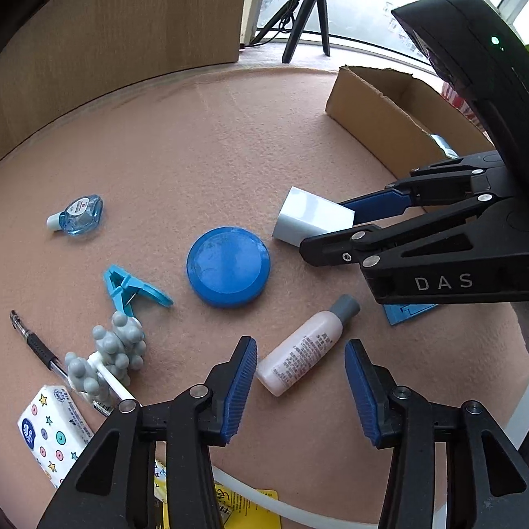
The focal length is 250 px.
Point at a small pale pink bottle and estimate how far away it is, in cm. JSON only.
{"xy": [300, 351], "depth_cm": 12.3}
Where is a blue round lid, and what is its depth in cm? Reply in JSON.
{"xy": [228, 263], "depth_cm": 13.6}
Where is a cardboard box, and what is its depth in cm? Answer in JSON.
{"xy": [391, 111], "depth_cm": 18.2}
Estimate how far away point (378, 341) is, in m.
0.15
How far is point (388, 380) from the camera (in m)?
0.08
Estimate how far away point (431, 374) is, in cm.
15.4
